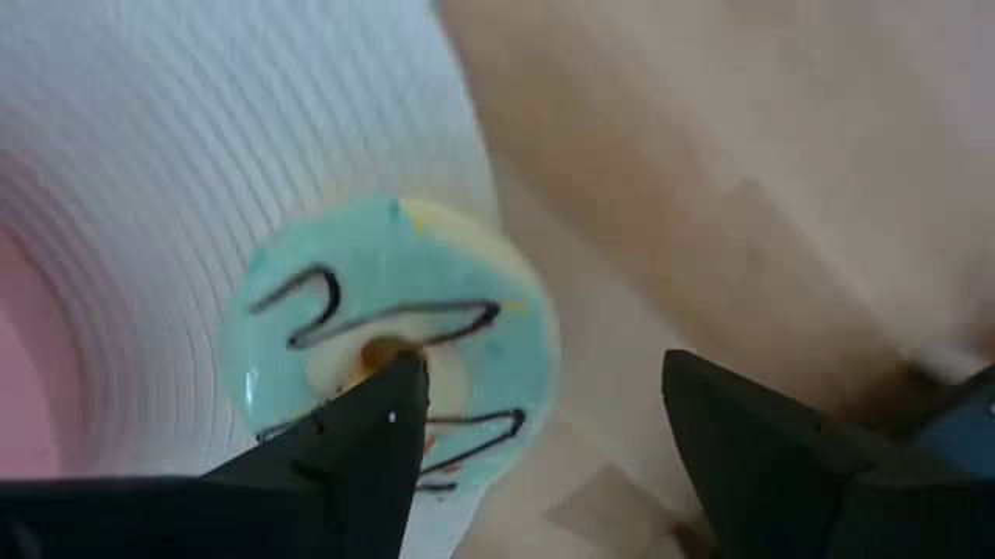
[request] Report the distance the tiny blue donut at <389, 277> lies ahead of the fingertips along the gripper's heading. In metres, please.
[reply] Roughly 0.01 m
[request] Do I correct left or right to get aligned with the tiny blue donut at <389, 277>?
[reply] Left
